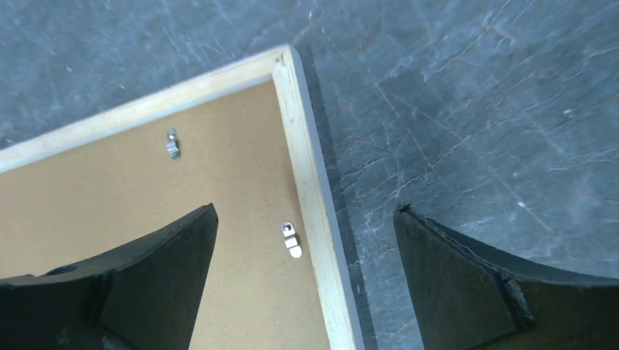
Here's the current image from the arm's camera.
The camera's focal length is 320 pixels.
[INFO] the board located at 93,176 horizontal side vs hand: left
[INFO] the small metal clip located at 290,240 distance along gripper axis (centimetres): 1.4
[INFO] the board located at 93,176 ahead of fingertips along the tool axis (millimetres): 84
